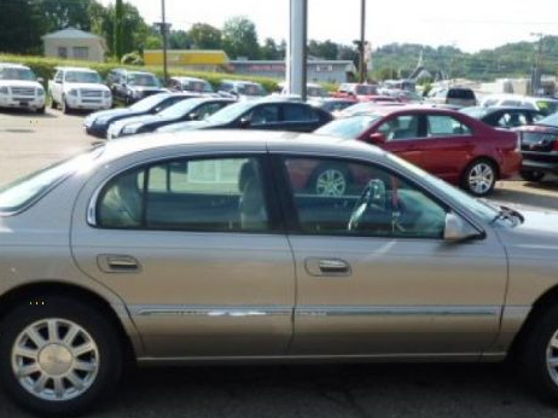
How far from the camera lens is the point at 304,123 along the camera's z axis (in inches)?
586

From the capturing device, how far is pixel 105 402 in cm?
431

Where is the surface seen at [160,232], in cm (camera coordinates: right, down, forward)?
(-64, 13, 415)

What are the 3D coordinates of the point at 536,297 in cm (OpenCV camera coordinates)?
(147, 51, 436)

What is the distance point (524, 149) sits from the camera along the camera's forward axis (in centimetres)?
1512

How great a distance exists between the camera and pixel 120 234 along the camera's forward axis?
411 centimetres

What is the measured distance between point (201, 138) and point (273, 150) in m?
0.46

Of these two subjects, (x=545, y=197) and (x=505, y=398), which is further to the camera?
(x=545, y=197)

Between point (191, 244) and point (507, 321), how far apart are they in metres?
1.85

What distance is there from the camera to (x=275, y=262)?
4.14m

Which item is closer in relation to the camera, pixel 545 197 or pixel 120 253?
pixel 120 253

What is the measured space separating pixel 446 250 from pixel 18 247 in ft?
7.61

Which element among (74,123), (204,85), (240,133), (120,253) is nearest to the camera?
(120,253)

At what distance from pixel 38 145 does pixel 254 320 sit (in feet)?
56.2

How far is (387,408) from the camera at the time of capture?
4425mm

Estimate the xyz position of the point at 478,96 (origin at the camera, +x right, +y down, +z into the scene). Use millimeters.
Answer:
(12907, -7275, 50106)

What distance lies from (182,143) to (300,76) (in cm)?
2062

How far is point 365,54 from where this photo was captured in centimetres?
5037

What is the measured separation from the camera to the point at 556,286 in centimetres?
441

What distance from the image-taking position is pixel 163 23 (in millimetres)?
40014

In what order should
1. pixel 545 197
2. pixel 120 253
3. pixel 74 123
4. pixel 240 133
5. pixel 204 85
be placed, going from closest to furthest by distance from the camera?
pixel 120 253 < pixel 240 133 < pixel 545 197 < pixel 74 123 < pixel 204 85

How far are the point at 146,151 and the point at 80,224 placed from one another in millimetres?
562

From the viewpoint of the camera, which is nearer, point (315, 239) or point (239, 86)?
point (315, 239)
